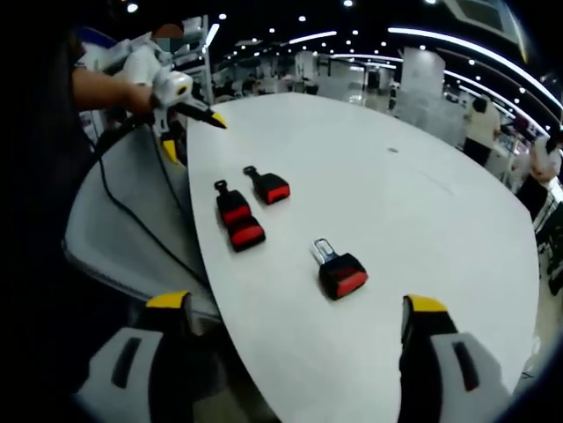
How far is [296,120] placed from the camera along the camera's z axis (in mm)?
783

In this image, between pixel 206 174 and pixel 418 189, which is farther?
pixel 206 174

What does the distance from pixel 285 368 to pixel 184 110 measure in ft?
1.555

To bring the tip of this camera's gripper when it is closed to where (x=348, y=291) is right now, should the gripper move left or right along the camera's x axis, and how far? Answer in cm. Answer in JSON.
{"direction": "right", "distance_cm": 7.1}

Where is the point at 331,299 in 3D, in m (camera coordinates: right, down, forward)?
(0.055, 0.104, 0.211)

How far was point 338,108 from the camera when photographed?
3.317ft

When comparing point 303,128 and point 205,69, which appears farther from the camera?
point 205,69

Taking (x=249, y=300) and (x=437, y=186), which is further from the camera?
(x=437, y=186)

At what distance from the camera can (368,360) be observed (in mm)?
148

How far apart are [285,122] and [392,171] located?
0.533 m

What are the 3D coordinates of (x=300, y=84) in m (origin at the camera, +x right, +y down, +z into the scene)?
(0.336, -3.314, 3.848)

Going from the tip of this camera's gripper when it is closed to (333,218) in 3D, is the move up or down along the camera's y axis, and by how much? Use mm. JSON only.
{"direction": "up", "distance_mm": 58}

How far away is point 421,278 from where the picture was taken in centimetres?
21.5

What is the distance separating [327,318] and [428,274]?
0.177 meters

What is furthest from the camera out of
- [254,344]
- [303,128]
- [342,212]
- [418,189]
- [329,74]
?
[329,74]

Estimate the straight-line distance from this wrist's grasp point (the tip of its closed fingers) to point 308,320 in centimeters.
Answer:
9.3

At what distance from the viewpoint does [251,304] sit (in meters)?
0.209

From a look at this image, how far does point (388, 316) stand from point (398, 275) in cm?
6.6

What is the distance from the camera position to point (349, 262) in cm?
21.8

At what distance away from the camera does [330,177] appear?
1.324 feet

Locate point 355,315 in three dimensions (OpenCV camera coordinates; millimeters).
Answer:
(83, 122, 192)

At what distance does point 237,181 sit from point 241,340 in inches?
12.83

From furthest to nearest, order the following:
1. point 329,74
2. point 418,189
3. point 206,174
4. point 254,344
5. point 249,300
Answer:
point 329,74 > point 206,174 > point 418,189 > point 249,300 > point 254,344

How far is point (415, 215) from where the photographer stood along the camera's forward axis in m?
0.310

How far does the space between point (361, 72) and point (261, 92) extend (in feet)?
8.013

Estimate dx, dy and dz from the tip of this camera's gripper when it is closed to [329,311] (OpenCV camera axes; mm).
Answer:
(47, 54, 74)

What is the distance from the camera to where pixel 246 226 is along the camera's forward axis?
0.263m
